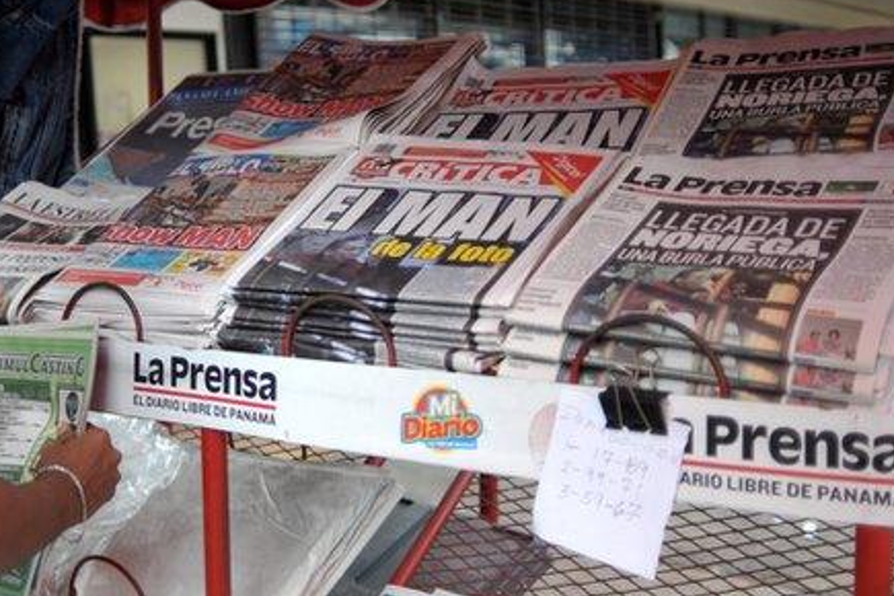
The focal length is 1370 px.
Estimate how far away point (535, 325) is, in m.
1.194
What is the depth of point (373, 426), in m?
1.241
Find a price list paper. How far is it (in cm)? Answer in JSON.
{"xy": [607, 488], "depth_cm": 110.9}
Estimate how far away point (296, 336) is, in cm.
133.3
